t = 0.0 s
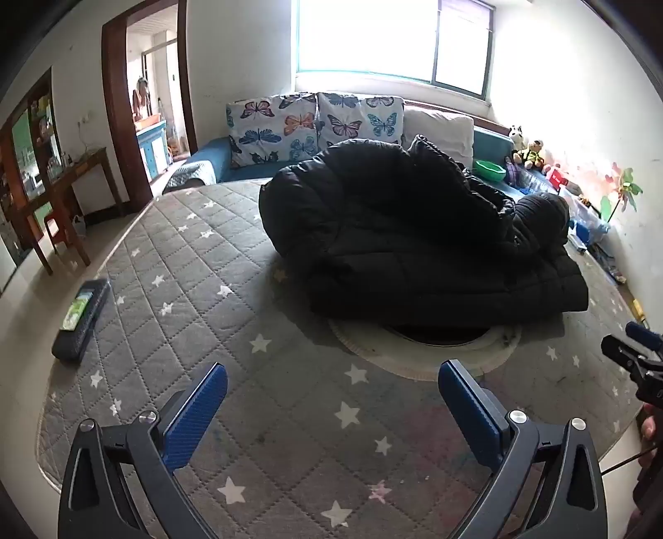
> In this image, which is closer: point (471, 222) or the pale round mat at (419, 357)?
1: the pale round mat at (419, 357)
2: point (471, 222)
2
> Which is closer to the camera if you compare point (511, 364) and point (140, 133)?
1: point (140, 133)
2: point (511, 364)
2
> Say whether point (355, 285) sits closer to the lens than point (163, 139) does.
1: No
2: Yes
2
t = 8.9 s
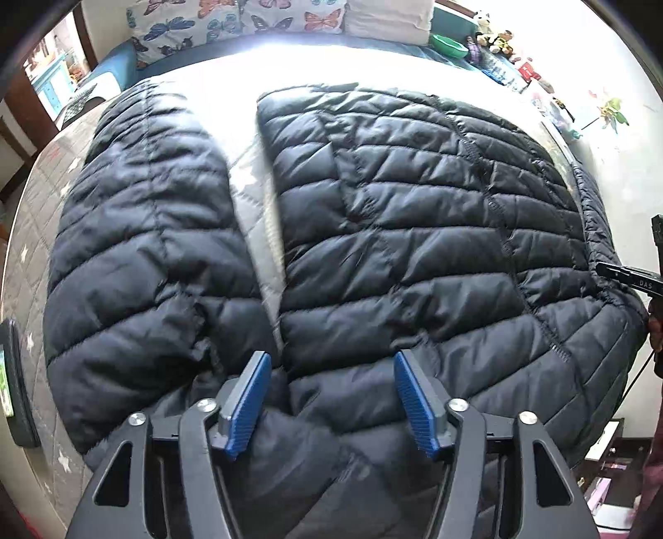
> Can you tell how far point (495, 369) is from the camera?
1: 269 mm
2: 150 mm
2
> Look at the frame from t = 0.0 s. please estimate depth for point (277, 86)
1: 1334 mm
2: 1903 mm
1
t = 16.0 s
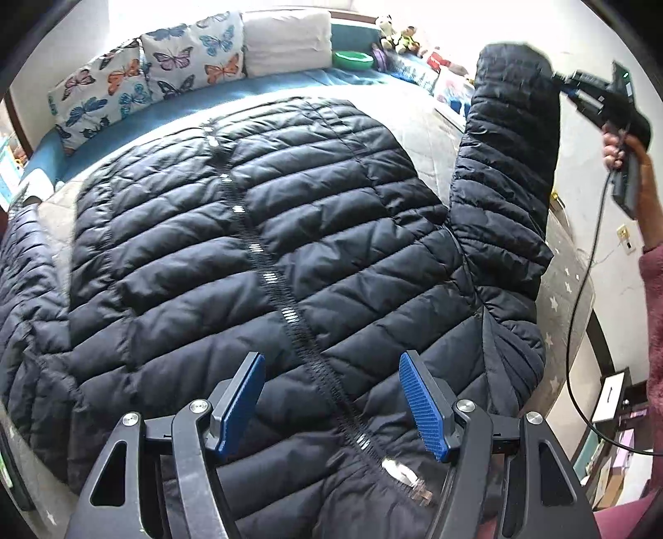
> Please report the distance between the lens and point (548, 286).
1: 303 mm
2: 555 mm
1
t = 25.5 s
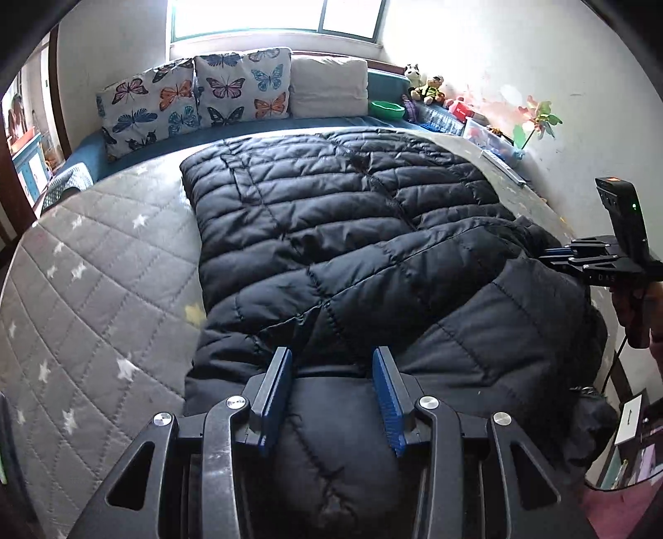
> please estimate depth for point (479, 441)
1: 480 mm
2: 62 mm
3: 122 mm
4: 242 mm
2
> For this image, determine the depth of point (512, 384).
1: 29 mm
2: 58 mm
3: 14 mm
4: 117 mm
4
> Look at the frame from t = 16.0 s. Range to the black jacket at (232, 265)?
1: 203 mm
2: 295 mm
1
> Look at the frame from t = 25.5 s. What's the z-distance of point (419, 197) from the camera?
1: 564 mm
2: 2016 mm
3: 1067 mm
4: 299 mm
4
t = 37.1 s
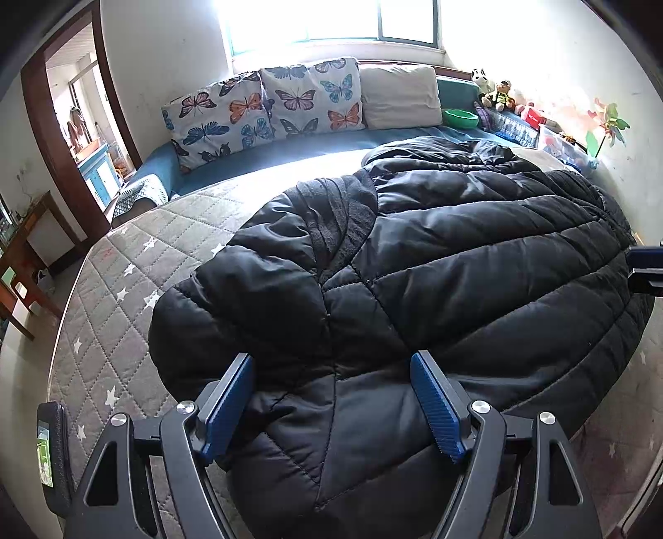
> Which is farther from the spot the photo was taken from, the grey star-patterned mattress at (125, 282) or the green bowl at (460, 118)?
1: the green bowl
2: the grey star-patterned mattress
1
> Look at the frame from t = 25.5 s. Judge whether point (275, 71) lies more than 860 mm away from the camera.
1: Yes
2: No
1
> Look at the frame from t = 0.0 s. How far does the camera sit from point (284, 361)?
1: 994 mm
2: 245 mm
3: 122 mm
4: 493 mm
2
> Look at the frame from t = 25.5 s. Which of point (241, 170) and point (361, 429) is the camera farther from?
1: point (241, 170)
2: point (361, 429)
1
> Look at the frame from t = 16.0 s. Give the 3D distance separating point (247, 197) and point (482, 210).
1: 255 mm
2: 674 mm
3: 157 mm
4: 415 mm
1
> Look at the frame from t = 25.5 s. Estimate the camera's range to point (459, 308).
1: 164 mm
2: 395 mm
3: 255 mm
1
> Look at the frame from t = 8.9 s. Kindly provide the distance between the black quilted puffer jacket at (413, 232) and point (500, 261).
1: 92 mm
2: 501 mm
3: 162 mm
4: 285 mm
1
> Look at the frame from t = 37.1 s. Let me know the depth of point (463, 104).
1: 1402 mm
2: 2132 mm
1
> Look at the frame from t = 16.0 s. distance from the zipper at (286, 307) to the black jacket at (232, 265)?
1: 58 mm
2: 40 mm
1
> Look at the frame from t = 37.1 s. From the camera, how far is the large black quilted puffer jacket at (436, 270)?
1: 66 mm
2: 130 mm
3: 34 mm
2
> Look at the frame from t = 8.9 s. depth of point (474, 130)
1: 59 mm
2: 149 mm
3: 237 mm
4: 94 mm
3
